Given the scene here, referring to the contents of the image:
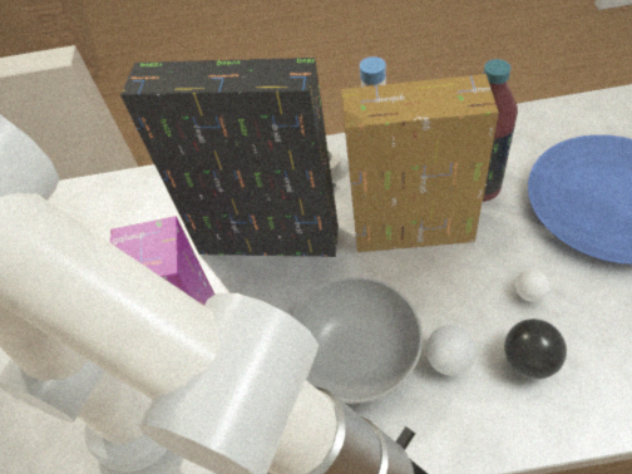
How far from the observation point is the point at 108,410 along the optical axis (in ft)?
1.897

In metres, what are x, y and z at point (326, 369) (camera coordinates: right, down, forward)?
(0.013, 0.157, 0.698)

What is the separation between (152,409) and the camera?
31.3cm

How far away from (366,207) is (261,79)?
218 millimetres

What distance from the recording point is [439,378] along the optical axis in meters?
0.681

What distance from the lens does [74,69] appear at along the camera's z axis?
4.667 feet

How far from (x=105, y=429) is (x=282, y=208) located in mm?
310

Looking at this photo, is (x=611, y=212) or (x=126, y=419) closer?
(x=126, y=419)

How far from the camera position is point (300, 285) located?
0.776 m

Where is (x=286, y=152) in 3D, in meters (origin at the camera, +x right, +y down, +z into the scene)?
(-0.032, -0.093, 0.633)

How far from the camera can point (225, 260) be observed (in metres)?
0.814

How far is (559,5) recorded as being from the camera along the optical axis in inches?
84.05

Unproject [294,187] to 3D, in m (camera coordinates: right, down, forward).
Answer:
(-0.026, -0.059, 0.682)

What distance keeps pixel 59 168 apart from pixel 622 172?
4.767 feet

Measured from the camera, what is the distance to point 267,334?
32.6cm

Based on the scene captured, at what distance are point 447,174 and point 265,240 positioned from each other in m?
0.257

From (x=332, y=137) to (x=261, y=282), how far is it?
0.284 m

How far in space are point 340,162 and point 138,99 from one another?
364mm

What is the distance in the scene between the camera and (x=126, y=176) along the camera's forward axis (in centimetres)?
93.2
